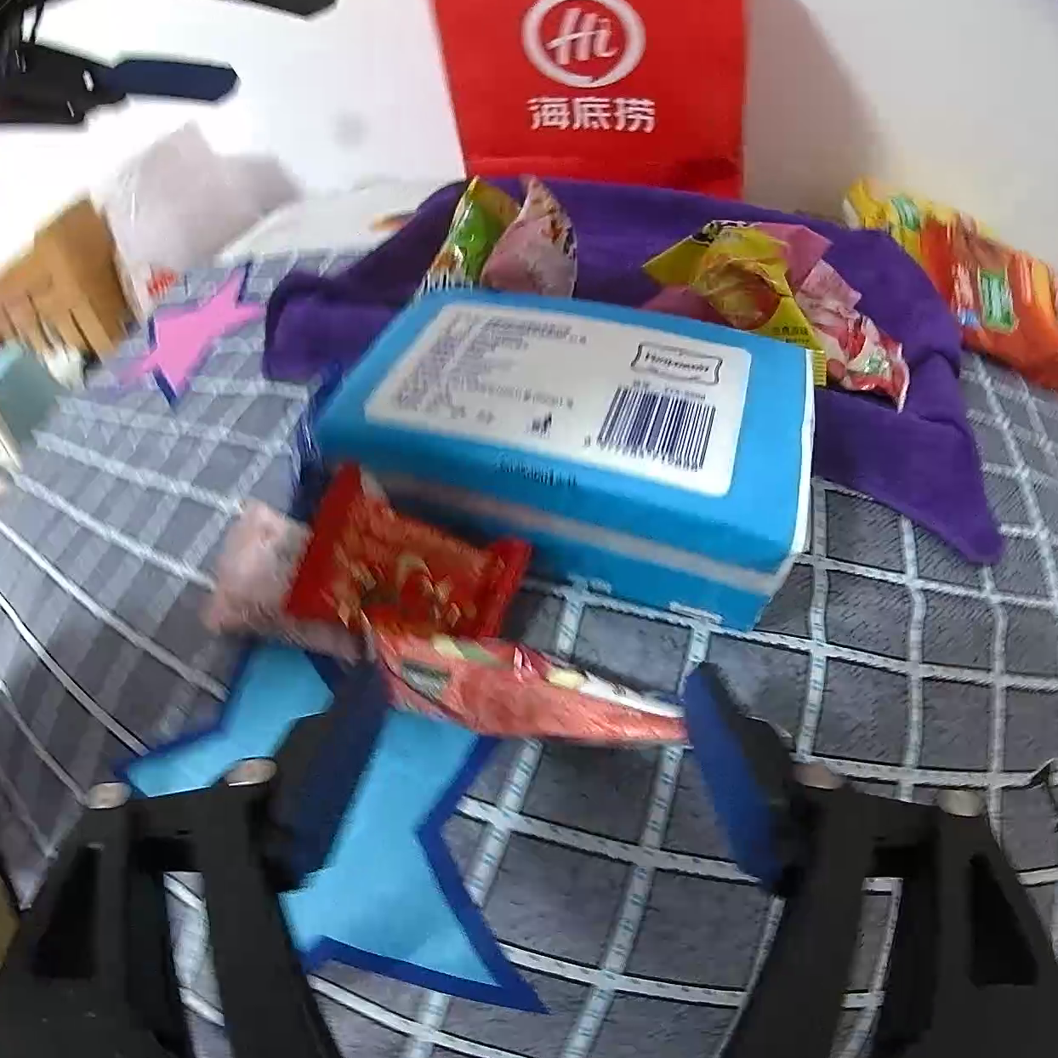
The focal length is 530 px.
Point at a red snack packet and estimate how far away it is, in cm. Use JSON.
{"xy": [379, 566], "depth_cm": 15.0}
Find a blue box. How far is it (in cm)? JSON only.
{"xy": [644, 448], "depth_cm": 13.6}
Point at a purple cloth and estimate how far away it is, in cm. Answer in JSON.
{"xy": [913, 459], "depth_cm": 16.7}
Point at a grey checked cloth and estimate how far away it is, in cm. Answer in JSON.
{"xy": [918, 670], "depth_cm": 14.5}
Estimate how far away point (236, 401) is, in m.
0.26
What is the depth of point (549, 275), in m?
0.20
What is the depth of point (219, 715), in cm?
15.4
